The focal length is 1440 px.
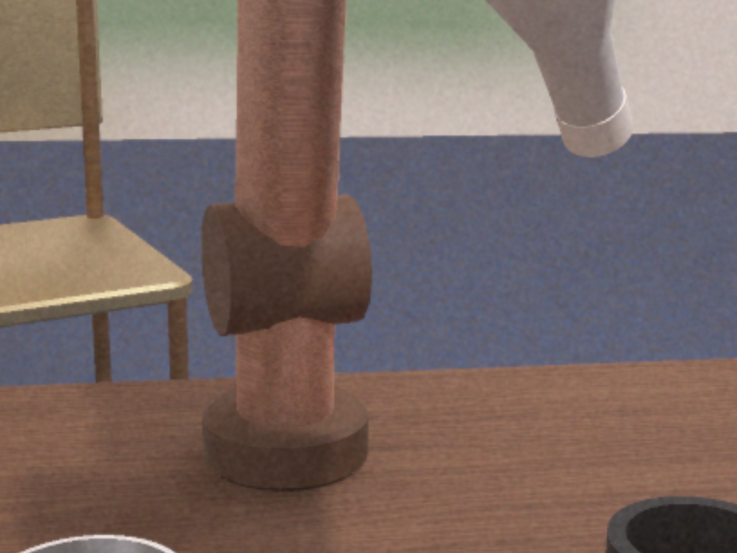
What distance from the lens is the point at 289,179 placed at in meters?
0.844

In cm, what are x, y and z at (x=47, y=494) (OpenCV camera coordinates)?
(-19.7, 13.4, 88.9)

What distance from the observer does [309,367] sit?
89.5 cm

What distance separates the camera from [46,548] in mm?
634

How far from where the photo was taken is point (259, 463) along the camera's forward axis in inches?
34.89

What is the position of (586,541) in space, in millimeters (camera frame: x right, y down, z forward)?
(127, 155, 834)

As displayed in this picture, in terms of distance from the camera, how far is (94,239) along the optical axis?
2.282 m

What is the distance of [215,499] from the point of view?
0.883m

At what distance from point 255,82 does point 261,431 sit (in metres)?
0.219

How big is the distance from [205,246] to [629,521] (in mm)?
323

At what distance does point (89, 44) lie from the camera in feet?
7.590

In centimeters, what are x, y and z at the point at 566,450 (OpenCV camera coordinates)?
(13.2, 11.6, 95.4)

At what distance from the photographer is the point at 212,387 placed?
105.6 centimetres

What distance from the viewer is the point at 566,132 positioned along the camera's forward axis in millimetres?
587
